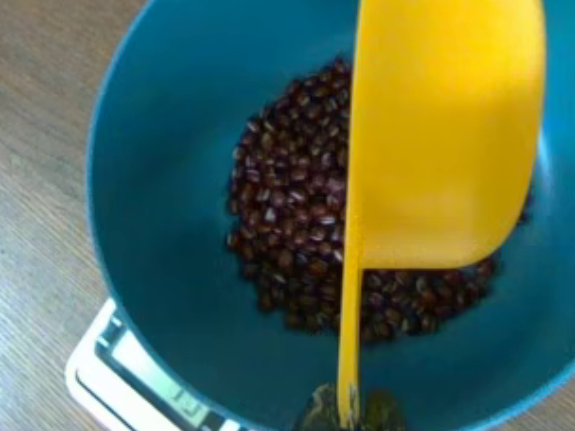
distant one of the spot at <260, 250>, the spot at <214, 350>	the spot at <260, 250>
depth of the spot at <70, 163>	317 millimetres
the spot at <140, 118> observed depth	211 millimetres
depth at the spot at <154, 19>	203 millimetres
viewer distance to the spot at <123, 199>	203 millimetres
